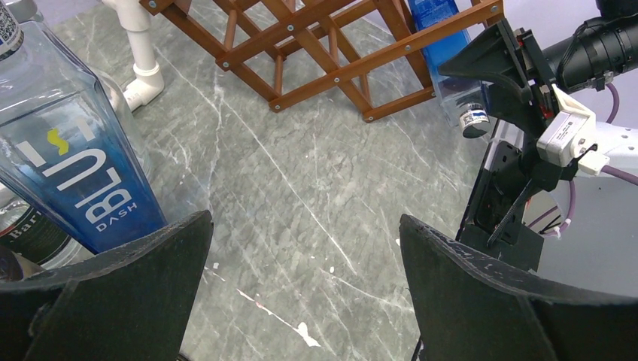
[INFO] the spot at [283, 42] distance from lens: 0.567 m
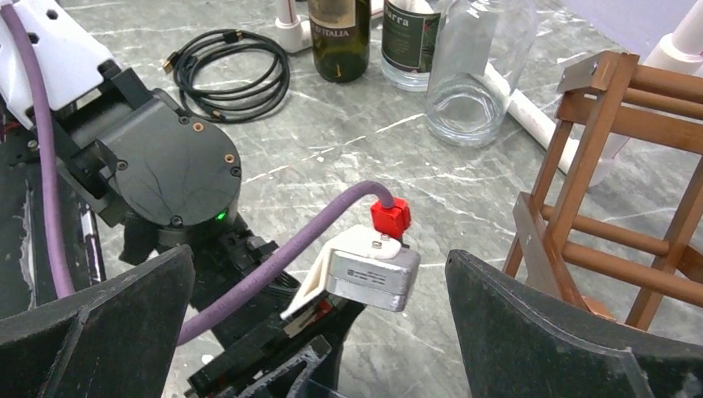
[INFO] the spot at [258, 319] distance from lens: 0.248 m
